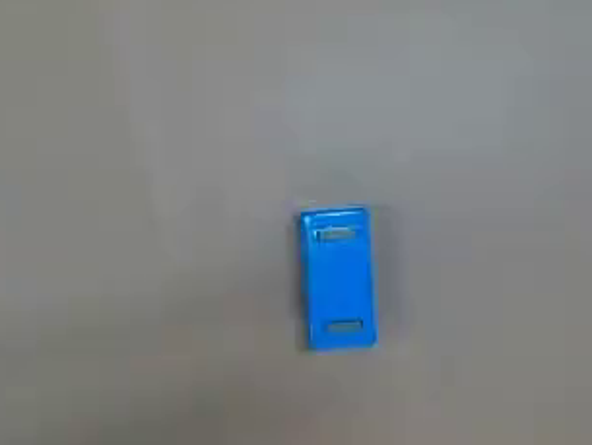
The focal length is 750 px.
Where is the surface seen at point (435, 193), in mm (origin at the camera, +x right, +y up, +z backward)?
(112, 23, -602)

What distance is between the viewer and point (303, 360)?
61.0 cm

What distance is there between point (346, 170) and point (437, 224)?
3.37 inches

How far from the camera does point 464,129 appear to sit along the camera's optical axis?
60.0 centimetres

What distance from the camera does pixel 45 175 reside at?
602mm

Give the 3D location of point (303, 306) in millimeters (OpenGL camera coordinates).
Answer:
(7, -68, -607)

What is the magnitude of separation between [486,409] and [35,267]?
1.262 ft

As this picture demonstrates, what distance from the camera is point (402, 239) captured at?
604 mm

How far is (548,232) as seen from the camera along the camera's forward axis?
23.78 inches

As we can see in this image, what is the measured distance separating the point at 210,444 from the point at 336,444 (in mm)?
104

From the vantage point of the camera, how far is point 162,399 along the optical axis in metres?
0.61

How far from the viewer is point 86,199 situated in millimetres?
603

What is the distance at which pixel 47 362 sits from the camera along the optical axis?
2.002ft

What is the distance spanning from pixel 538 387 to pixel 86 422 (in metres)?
0.37

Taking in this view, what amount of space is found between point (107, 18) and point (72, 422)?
32.4cm

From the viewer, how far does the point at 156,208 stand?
0.60m

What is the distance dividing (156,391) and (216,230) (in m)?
0.14

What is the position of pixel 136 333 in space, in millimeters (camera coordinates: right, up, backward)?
(-129, -90, -609)
